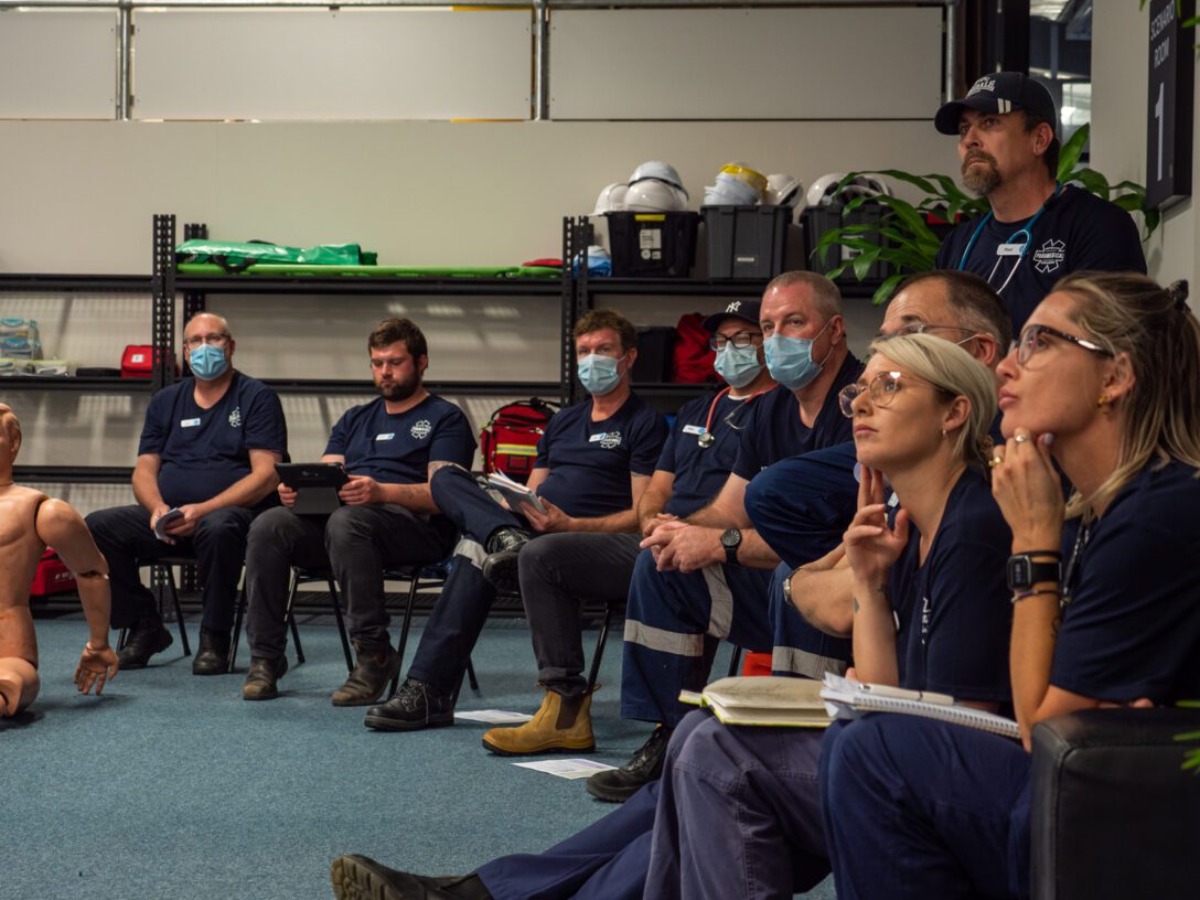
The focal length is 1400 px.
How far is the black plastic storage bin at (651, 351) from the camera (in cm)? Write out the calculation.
Endpoints: (654, 326), (654, 384)
Real size ≈ 27.5 cm
Apparent size = 384 - 326 = 58 px
Distance from the camera = focal length * real size / apparent size = 1400 * 27.5 / 58 = 663.8 cm
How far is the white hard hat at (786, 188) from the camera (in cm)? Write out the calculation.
Endpoints: (765, 190), (803, 190)
Real size ≈ 18.4 cm
Apparent size = 803 - 765 = 38 px
Distance from the camera = focal length * real size / apparent size = 1400 * 18.4 / 38 = 677.9 cm
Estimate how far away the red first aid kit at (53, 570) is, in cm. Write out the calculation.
Endpoints: (49, 549), (49, 597)
Real size ≈ 22.5 cm
Apparent size = 597 - 549 = 48 px
Distance from the camera = focal length * real size / apparent size = 1400 * 22.5 / 48 = 656.2 cm
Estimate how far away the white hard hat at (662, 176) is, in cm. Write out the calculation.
Endpoints: (628, 180), (687, 191)
Real size ≈ 28.6 cm
Apparent size = sqrt((687 - 628)^2 + (191 - 180)^2) = 60 px
Distance from the camera = focal length * real size / apparent size = 1400 * 28.6 / 60 = 667.3 cm
